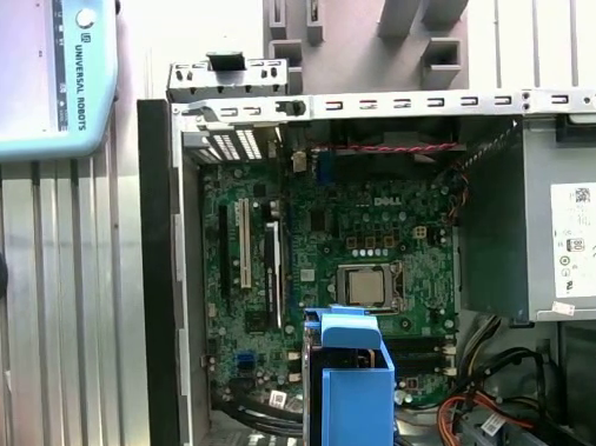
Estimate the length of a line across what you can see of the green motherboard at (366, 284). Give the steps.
Real span ≈ 24.4 cm
Edges: (205, 276), (454, 289)
Span in the image = √((454 - 205)² + (289 - 276)²) = 249 px
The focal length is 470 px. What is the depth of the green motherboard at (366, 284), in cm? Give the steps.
Distance from the camera = focal length · real span / span in the image = 470 · 24.4 / 249 = 46.1 cm
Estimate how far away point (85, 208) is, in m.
0.474
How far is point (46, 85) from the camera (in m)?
0.439
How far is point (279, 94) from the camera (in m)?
0.344
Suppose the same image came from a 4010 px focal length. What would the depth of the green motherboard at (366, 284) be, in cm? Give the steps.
Distance from the camera = focal length · real span / span in the image = 4010 · 24.4 / 249 = 392.9 cm
